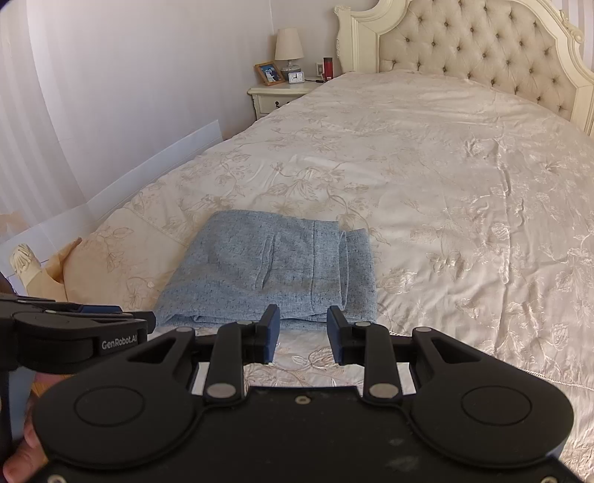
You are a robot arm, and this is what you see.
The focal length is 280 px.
closer to viewer the spot at (215, 287) vs the nightstand at (278, 97) - the spot at (215, 287)
camera-to-cream embroidered bedspread at (446, 186) distance - 59.9 centimeters
depth at the spot at (398, 103) - 109.0 centimeters
range to the tufted headboard at (464, 48) - 113.1 centimeters
the spot at (491, 111) observed depth - 100.1 centimeters
the spot at (364, 23) camera depth - 132.7 centimeters
the spot at (449, 385) camera distance - 5.5 centimeters
the spot at (489, 207) camera distance - 53.5 centimeters
